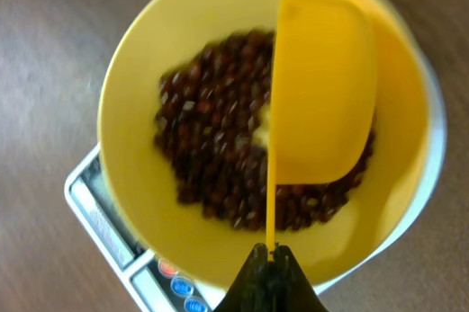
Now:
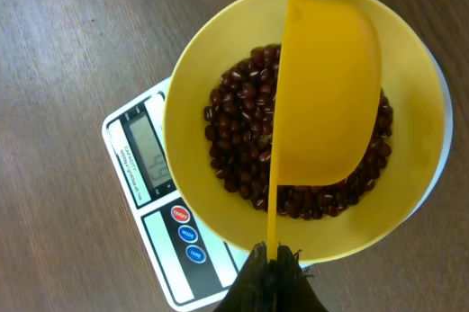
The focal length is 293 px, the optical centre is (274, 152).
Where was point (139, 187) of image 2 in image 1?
[118, 247]
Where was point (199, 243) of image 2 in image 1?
[196, 294]
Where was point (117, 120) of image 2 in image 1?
[79, 180]
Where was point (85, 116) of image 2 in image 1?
[46, 181]
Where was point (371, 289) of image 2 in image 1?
[394, 299]
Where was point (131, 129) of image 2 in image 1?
[95, 186]
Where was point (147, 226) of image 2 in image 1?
[137, 287]
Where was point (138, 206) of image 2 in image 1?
[122, 268]
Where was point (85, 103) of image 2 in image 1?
[43, 168]
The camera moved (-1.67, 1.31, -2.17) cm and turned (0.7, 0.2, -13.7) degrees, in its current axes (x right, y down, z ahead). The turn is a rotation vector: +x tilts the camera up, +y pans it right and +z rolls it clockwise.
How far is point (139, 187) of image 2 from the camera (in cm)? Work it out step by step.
Same point in image 1: (118, 247)
Lens distortion: small
Corrected for the turn = (118, 247) rotated by (-0.7, -0.2, 13.7) degrees = (98, 211)
Disparity in x = 98 − 139 = -41 px
Pixels from centre = 98 − 274 = -176 px
Depth = (focal length × move right − pixels from centre × move ahead) ÷ disparity = (293 × (-1.67) − (-176) × (-2.17)) ÷ (-41) = (-489.31 − 381.92) ÷ (-41) = -871.23 ÷ (-41) = 21.2 cm
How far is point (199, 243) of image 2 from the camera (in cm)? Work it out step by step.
Same point in image 1: (196, 294)
Lens distortion: small
Corrected for the turn = (196, 294) rotated by (-0.7, -0.2, 13.7) degrees = (162, 276)
Disparity in x = 162 − 199 = -37 px
Pixels from centre = 162 − 274 = -112 px
Depth = (focal length × move right − pixels from centre × move ahead) ÷ disparity = (293 × (-1.67) − (-112) × (-2.17)) ÷ (-37) = (-489.31 − 243.04) ÷ (-37) = -732.35 ÷ (-37) = 19.8 cm
